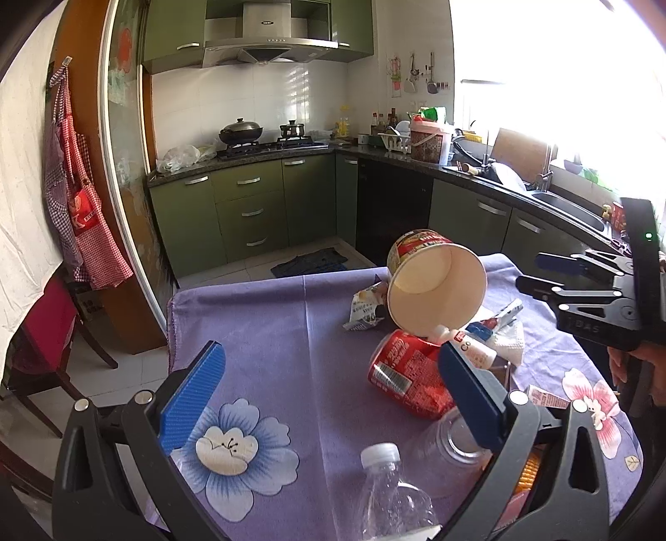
the depth at the spot at 292,410? Reply in plain English.
Approximately 0.8 feet.
Tell me which of the spot at 386,169 and the spot at 348,361 sits nearer to the lens. Reply in plain English.
The spot at 348,361, it seems.
What distance separates the spot at 339,238 from the camera? Reply in plain English.
Around 6.6 feet.
Find the depth of the spot at 382,65. Reply in plain English.
That's 5.1 feet.
Is the spot at 437,271 more remote from the camera than the spot at 221,266?
no
Measure how far the spot at 221,266 and the spot at 382,65 are from each other. Reply in plain English.
About 6.7 feet apart.
